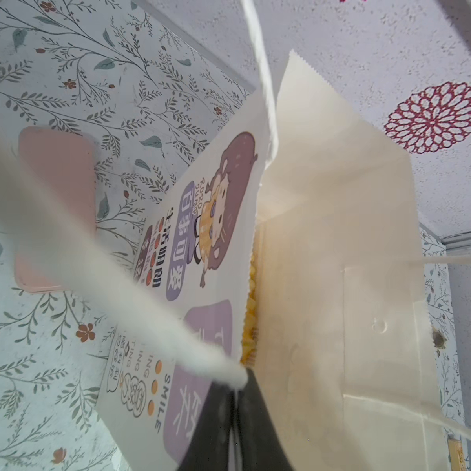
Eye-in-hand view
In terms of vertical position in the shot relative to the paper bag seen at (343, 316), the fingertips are further down.
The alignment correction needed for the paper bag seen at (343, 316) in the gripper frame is 7.4 cm right and 4.0 cm down.
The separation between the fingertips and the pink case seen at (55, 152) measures 30.3 cm.
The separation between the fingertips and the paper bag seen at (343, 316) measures 11.2 cm.
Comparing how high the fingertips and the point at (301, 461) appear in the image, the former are higher.
